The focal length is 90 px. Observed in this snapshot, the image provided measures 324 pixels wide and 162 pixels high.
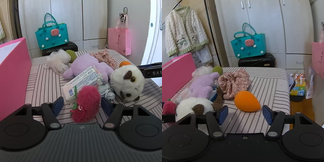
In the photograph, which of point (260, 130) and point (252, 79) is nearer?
point (260, 130)

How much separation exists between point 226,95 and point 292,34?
944 mm

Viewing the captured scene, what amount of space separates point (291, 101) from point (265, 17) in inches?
38.37

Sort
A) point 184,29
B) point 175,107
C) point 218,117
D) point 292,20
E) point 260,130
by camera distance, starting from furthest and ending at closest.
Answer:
point 184,29 > point 292,20 > point 175,107 > point 260,130 > point 218,117

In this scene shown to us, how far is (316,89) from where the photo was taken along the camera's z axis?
0.775 metres

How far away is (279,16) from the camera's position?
28.24 inches

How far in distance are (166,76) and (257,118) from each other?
0.334m

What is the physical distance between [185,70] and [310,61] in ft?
3.797

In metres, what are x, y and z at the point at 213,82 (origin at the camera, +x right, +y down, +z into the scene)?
(-0.074, 0.003, 0.226)

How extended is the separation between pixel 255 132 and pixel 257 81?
154mm

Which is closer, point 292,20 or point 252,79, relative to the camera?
point 252,79

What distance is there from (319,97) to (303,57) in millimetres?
468

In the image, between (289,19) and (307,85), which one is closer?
(289,19)

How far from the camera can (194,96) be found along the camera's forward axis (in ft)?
0.594

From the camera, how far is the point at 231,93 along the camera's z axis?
0.206 meters

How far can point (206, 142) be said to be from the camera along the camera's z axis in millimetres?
45

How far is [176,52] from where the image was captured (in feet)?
2.591

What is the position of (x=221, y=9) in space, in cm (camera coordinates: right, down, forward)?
(-24.5, -82.4, 80.9)

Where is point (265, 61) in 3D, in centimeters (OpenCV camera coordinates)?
(19.8, -17.4, 80.8)

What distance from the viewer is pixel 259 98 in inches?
8.14

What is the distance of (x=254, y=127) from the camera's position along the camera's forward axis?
145mm

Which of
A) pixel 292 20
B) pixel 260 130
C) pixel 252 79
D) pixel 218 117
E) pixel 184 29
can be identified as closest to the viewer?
pixel 218 117

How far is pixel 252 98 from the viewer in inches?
6.69
